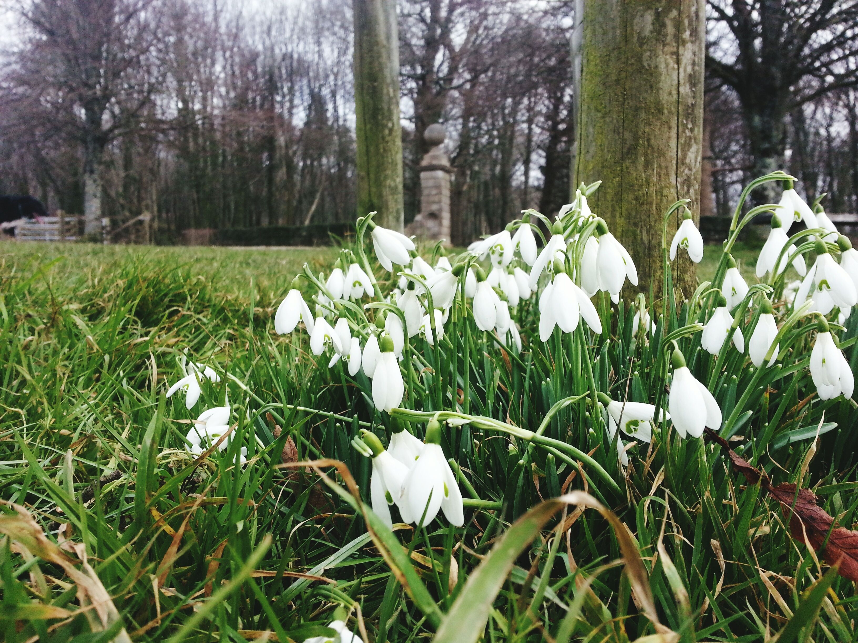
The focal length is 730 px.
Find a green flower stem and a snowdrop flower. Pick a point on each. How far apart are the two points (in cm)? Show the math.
Green flower stem: at (510, 432), depth ≈ 23.3 cm
Snowdrop flower: at (432, 483), depth ≈ 23.0 cm
Offset in the image plane ≈ 3.0 cm
Depth offset = 23.3 - 23.0 = 0.3 cm
Total distance = sqrt(offset in the image plane^2 + depth offset^2) = sqrt(3.0^2 + 0.3^2) = 3.0 cm
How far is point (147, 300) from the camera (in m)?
0.329
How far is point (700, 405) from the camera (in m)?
0.236
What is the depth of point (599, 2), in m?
0.295
